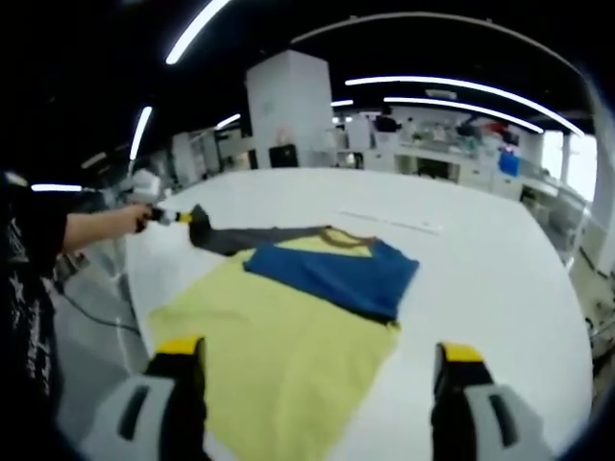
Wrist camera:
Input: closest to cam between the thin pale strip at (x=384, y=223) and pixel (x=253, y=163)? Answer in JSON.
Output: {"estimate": "thin pale strip at (x=384, y=223)"}
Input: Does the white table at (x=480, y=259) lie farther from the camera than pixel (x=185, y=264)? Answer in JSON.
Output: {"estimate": false}
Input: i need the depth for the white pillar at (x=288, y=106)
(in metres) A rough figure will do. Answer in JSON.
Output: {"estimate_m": 2.4}
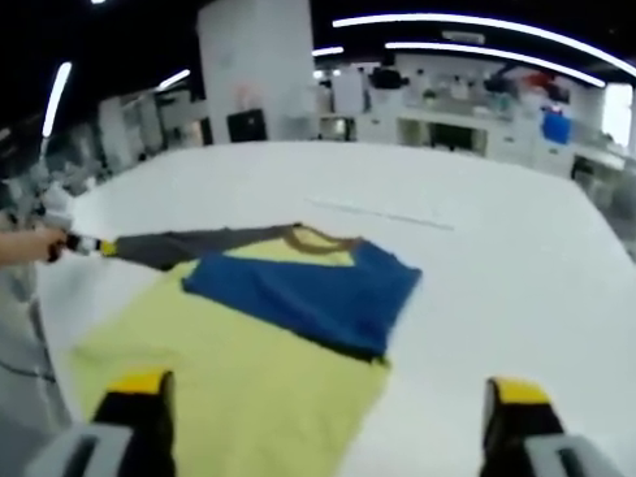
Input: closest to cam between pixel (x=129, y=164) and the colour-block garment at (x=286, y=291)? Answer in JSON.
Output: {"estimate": "colour-block garment at (x=286, y=291)"}
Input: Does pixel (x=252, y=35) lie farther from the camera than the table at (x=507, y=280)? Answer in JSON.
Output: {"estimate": true}
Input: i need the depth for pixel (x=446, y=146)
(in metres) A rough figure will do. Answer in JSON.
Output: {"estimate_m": 2.9}
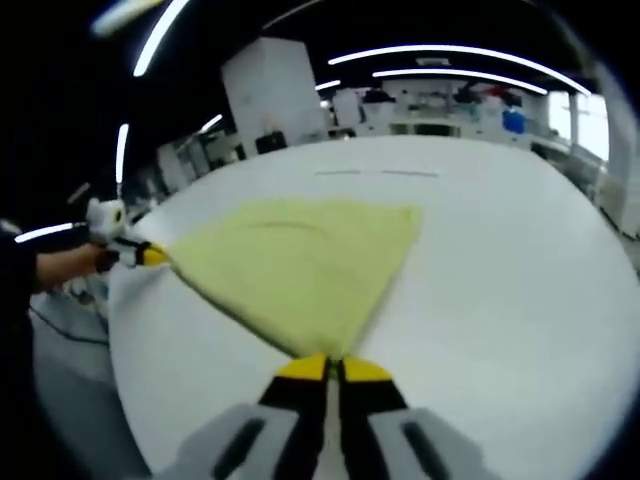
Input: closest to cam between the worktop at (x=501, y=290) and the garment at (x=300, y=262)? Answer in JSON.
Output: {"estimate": "worktop"}
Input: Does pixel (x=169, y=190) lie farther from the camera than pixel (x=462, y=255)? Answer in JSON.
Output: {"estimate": true}
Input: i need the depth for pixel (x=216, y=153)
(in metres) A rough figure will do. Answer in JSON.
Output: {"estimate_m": 4.6}
